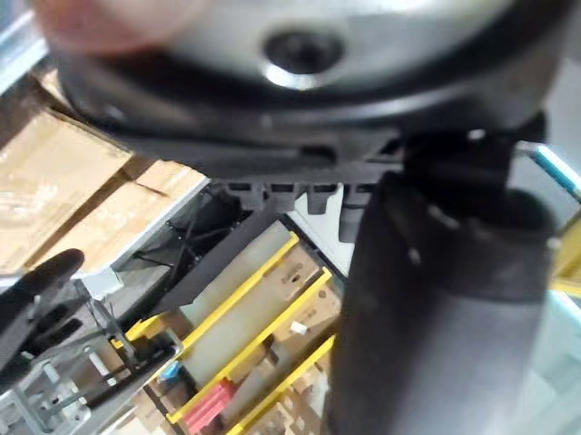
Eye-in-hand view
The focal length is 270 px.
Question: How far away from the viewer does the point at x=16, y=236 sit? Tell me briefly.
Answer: Estimated at 0.371 metres.

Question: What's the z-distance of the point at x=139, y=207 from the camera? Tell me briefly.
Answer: Approximately 0.512 metres.

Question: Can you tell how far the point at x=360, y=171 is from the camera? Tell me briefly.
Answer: I'd estimate 0.068 metres.

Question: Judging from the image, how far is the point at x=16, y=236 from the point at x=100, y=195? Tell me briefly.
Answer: They're about 0.114 metres apart.

